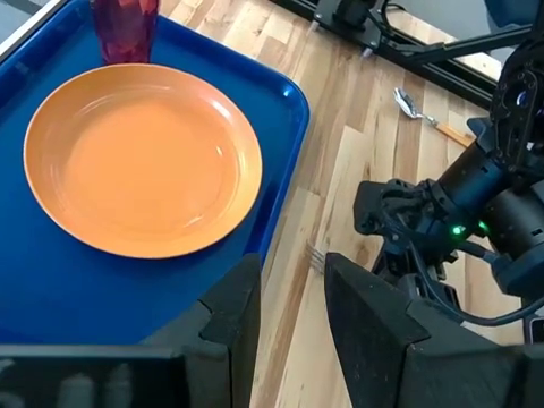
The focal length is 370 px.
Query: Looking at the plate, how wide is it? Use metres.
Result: 0.247m
